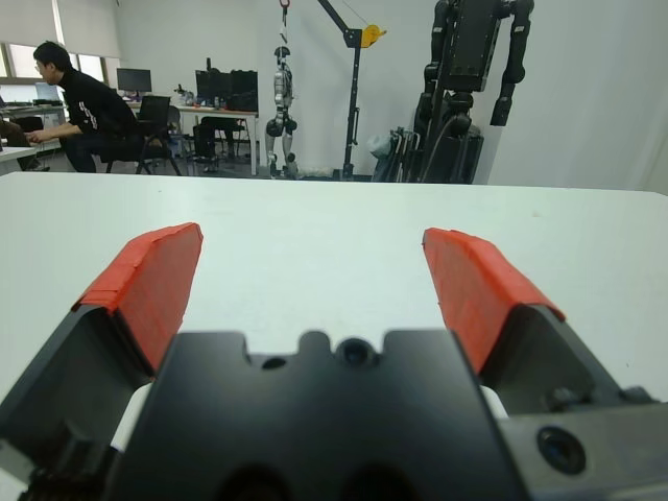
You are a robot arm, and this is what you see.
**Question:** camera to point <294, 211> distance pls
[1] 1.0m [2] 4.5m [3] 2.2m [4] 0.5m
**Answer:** 4

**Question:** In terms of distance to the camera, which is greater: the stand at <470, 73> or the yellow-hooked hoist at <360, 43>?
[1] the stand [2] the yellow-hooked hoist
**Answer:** 2

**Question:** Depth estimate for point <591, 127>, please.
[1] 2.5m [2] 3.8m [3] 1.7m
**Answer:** 1

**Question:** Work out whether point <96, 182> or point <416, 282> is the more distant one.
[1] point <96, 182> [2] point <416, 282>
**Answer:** 1

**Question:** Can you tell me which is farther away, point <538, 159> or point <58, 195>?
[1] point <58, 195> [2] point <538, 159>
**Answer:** 2

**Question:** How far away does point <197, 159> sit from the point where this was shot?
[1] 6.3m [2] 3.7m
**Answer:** 2

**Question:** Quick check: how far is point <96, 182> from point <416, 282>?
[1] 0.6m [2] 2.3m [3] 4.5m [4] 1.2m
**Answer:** 1

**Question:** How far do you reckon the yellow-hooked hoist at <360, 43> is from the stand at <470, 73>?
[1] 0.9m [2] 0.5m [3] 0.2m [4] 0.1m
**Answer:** 1

